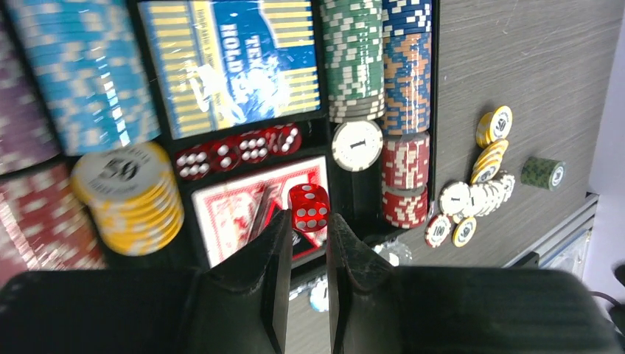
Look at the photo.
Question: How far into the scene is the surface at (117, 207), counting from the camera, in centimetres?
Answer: I'd estimate 14.7 cm.

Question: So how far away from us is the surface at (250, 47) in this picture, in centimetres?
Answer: The depth is 17.4 cm.

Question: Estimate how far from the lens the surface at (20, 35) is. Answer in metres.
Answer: Somewhere near 0.121 m.

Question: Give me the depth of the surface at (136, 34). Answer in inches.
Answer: Roughly 5.8 in.

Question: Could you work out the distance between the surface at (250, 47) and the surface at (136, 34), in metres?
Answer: It comes to 0.055 m.

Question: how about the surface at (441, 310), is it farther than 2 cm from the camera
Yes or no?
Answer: Yes

